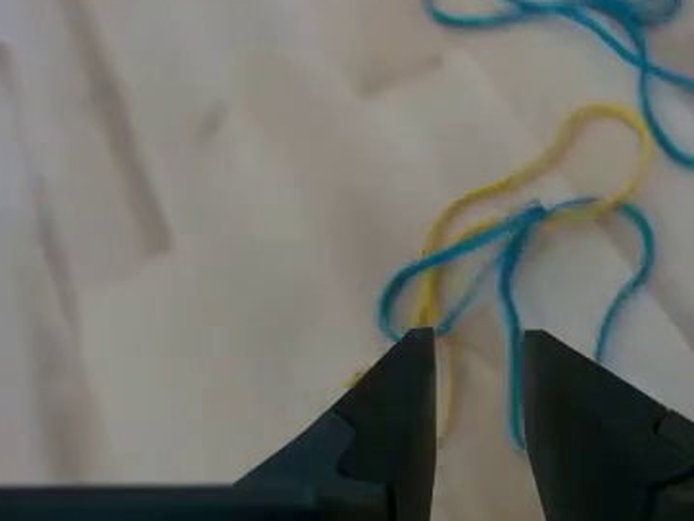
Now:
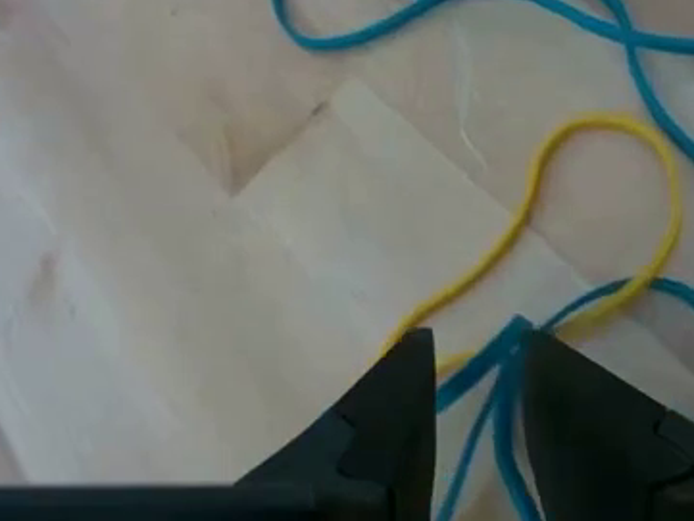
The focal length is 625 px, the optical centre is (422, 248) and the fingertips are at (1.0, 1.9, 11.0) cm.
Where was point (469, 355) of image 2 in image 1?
[492, 223]
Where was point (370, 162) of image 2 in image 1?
[460, 100]
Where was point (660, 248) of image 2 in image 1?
[625, 187]
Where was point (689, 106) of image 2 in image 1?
[666, 112]
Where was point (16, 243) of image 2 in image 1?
[192, 95]
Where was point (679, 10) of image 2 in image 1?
[678, 57]
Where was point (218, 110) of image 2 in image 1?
[364, 46]
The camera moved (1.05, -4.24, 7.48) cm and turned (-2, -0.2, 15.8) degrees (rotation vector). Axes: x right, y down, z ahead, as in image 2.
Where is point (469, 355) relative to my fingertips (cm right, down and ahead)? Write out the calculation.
In image 1: (492, 223)
Lens distortion: small
With the camera's turn undone = (492, 223) rotated by (2, 0.2, -15.8) degrees = (482, 183)
Parallax in y = 183 − 355 = -172 px
Pixels from centre = 183 − 248 = -65 px
Depth = (focal length × move down − pixels from centre × move ahead) / parallax = (625 × (-4.24) − (-65) × 7.48) / (-172) = (-2650 − (-486.2)) / (-172) = -2163.8 / (-172) = 12.6 cm
Right of the camera = (x − centre x) × depth / focal length = (469 − 422) × 12.6 / 625 = 0.9 cm
Down from the camera = (y − centre y) × depth / focal length = (355 − 248) × 12.6 / 625 = 2.2 cm
From the fingertips = (right, down, depth) − fingertips = (0.9, 2.2, 12.6) − (1.0, 1.9, 11.0) = (-0.1, 0.3, 1.6) cm
Between the fingers? maybe
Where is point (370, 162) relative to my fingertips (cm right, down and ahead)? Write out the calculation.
In image 1: (460, 100)
Lens distortion: small
With the camera's turn undone = (460, 100) rotated by (2, 0.2, -15.8) degrees = (417, 72)
Parallax in y = 72 − 162 = -90 px
Pixels from centre = 72 − 248 = -176 px
Depth = (focal length × move down − pixels from centre × move ahead) / parallax = (625 × (-4.24) − (-176) × 7.48) / (-90) = (-2650 − (-1316.48)) / (-90) = -1333.52 / (-90) = 14.8 cm
Right of the camera = (x − centre x) × depth / focal length = (370 − 422) × 14.8 / 625 = -1.2 cm
Down from the camera = (y − centre y) × depth / focal length = (162 − 248) × 14.8 / 625 = -2.0 cm
From the fingertips = (right, down, depth) − fingertips = (-1.2, -2.0, 14.8) − (1.0, 1.9, 11.0) = (-2.2, -3.9, 3.8) cm
Between the fingers? no
